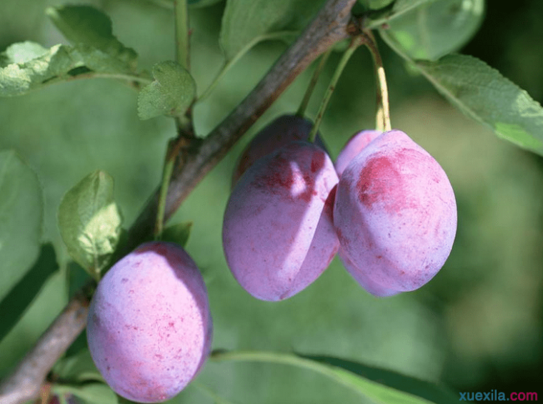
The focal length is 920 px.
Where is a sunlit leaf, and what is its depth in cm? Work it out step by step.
Location: (90, 222)
Edges: (91, 274), (93, 172)
Size in the image = √((93 - 91)² + (274 - 172)²) = 102 px
True size ≈ 3.3 cm
Distance from the camera = focal length · true size / size in the image = 920 · 3.3 / 102 = 29.8 cm
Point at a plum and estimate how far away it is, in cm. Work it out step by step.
Location: (394, 216)
Edges: (392, 294), (395, 130)
Size in the image = √((395 - 392)² + (294 - 130)²) = 164 px
True size ≈ 4.8 cm
Distance from the camera = focal length · true size / size in the image = 920 · 4.8 / 164 = 26.9 cm
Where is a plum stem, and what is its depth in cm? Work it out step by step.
Location: (333, 84)
Edges: (309, 139), (356, 36)
Size in the image = √((356 - 309)² + (139 - 36)²) = 113 px
True size ≈ 3.6 cm
Distance from the camera = focal length · true size / size in the image = 920 · 3.6 / 113 = 29.3 cm
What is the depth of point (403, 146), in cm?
27.8
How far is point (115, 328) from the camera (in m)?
0.28
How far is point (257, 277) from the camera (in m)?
0.28
